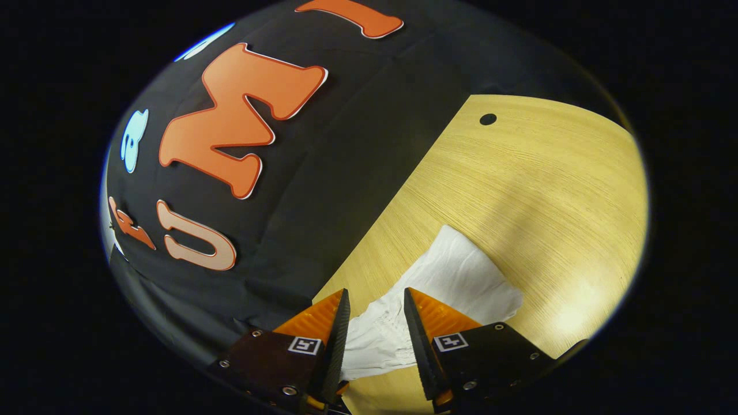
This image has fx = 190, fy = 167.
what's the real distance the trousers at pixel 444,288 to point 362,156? 14.1 inches
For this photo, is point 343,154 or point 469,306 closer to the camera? Point 469,306
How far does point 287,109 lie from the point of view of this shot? 11.1 inches
